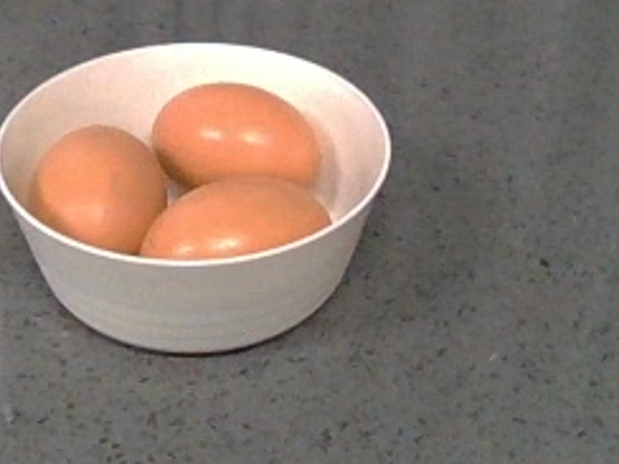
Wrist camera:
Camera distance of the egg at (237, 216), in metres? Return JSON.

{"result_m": 0.277}

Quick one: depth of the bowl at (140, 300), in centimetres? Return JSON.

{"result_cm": 26.9}

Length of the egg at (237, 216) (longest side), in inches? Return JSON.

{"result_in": 1.9}

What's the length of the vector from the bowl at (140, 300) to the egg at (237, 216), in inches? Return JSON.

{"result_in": 1.4}

